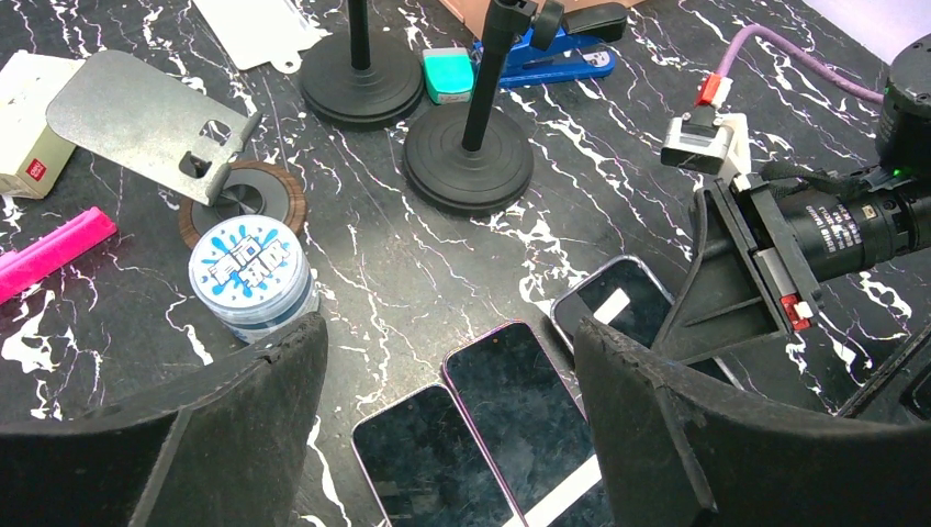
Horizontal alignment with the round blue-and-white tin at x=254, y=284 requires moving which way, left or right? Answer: left
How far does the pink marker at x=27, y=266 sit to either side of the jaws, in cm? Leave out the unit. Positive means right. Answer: -28.6
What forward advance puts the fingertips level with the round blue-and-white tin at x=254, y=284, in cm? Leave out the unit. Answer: 8.4
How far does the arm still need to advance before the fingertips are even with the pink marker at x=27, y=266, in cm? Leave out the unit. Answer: 12.0
